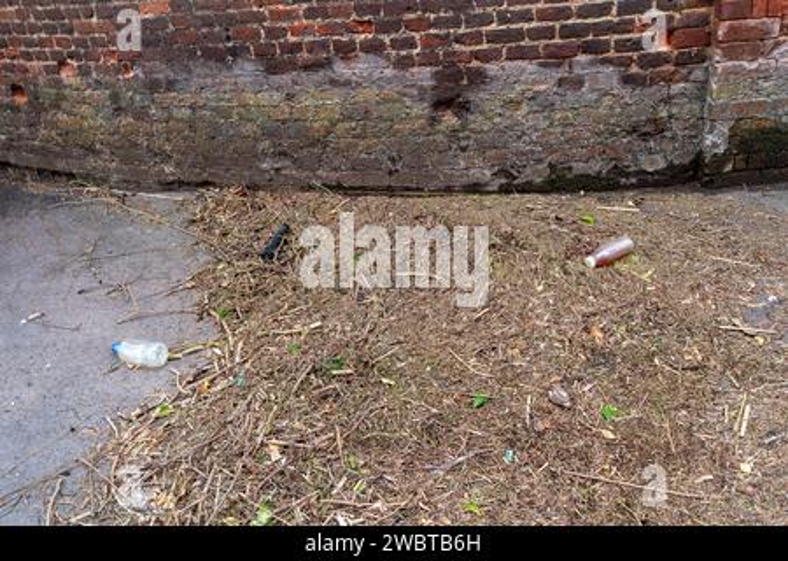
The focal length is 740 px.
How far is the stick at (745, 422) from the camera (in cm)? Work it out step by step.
Endpoints: (749, 403), (740, 437)
Actual size ≈ 13.6 cm
Size in the image = √((749 - 740)² + (437 - 403)²) = 35 px
Distance = focal length · actual size / size in the image = 740 · 13.6 / 35 = 287.5 cm
